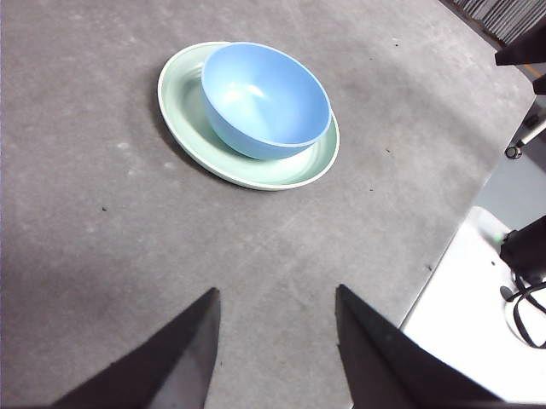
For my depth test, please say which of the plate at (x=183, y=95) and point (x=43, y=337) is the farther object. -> The plate at (x=183, y=95)
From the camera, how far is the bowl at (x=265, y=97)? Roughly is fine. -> 45 cm
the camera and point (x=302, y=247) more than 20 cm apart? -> Yes
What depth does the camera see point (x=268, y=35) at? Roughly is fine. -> 53 cm
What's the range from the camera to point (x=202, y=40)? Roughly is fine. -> 48 cm
